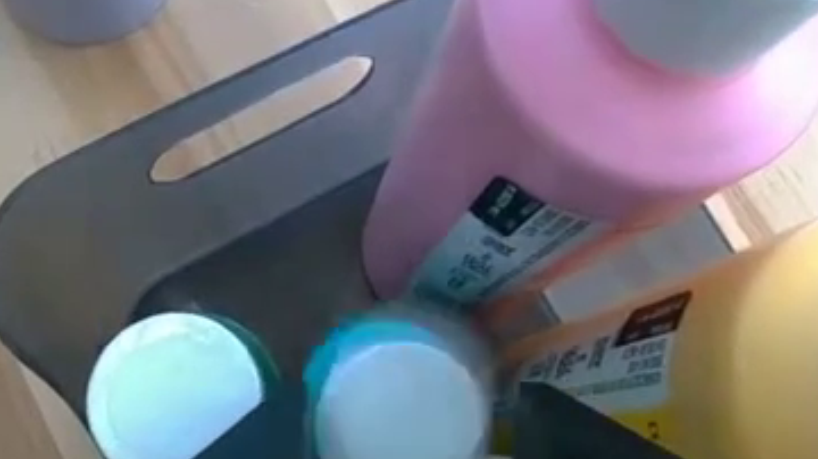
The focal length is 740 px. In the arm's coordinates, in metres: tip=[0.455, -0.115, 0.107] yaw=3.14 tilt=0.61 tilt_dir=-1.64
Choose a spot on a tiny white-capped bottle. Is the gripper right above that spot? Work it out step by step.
Tiny white-capped bottle: pixel (403, 407)
Spot straight below the gripper: (419, 409)
Gap right in the picture ≈ -0.002 m
Gap up in the picture ≈ 0.001 m
Picture right, in the arm's axes = (cos(yaw), sin(yaw)) = (cos(3.14), sin(3.14)) = (-1.000, 0.002)
Picture up, in the arm's axes = (-sin(yaw), cos(yaw)) = (-0.002, -1.000)
Move = gap right × picture right + gap up × picture up = -0.002 × (-1.000, 0.002) + 0.001 × (-0.002, -1.000) = (0.002, -0.001) m
New position = tip + move = (0.455, -0.115) + (0.002, -0.001) = (0.457, -0.116) m
Distance to move = √(0.002² + (-0.001)²) = 0.002 m
Lined up (within 0.02 m)? 0.002 < 0.02, so yes
